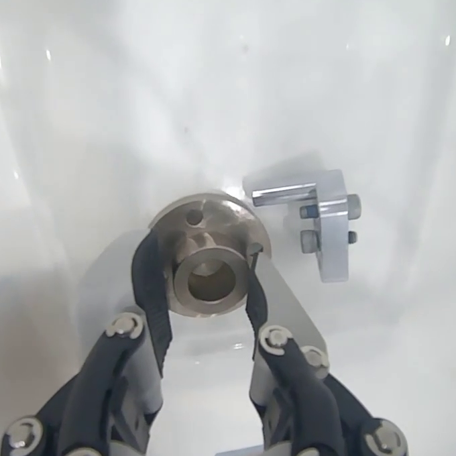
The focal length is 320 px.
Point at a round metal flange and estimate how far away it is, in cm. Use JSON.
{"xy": [209, 237], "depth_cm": 12.8}
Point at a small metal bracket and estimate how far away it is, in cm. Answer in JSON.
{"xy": [328, 204], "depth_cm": 11.8}
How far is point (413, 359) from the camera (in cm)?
18.5
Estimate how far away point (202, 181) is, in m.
0.124
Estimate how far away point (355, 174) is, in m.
0.131
